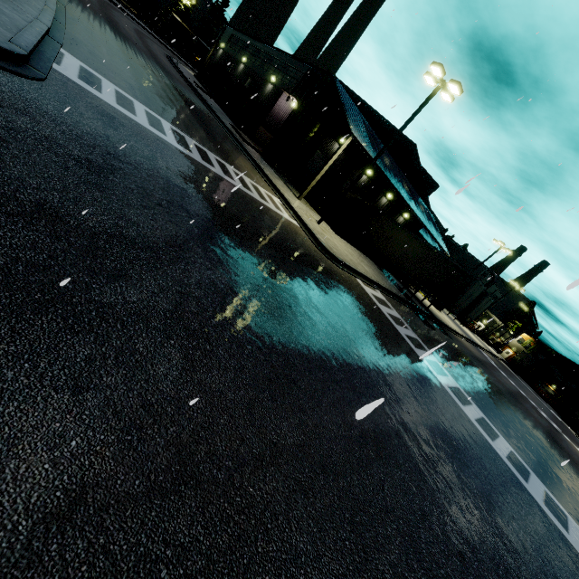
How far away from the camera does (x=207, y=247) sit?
6289 mm

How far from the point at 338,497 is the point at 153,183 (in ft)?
23.3

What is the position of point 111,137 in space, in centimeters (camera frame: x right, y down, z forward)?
(-432, -368, 703)

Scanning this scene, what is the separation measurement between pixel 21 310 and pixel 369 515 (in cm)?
469

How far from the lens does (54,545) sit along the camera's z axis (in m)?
1.84

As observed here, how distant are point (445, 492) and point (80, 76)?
14.3 meters

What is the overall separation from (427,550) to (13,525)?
489 cm

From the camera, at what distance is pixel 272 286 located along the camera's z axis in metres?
7.16

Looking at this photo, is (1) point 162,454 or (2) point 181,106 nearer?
(1) point 162,454

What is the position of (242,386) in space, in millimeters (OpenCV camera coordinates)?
(-650, 1332, 3965)

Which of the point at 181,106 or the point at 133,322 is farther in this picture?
the point at 181,106

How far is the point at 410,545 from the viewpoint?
13.0ft

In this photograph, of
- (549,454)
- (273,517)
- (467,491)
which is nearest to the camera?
(273,517)

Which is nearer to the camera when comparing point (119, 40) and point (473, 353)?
point (119, 40)

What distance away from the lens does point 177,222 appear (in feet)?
20.3

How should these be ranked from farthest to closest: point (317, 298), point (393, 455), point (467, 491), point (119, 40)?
point (119, 40)
point (317, 298)
point (467, 491)
point (393, 455)

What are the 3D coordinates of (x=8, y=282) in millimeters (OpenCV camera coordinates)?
(-2752, -66, 2836)

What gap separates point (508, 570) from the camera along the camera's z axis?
5.16 m

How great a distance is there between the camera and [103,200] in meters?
4.92

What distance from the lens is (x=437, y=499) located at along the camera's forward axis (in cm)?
524

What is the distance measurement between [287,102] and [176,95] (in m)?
11.0

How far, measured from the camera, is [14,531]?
69.7 inches

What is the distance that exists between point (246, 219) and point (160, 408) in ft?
25.1
